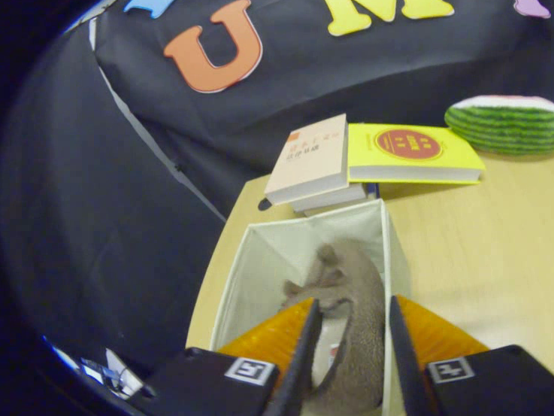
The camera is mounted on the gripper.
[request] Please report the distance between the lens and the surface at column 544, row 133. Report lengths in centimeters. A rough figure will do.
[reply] The surface at column 544, row 133 sits about 23 centimeters away.
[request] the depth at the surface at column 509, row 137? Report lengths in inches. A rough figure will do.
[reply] Depth: 12 inches.
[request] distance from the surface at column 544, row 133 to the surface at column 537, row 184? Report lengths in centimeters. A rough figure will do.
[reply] Somewhere around 12 centimeters.
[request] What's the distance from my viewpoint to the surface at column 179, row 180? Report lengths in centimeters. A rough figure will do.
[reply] The depth is 97 centimeters.
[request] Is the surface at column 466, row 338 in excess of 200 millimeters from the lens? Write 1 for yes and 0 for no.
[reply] 0
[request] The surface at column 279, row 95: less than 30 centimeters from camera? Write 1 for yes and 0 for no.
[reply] 0
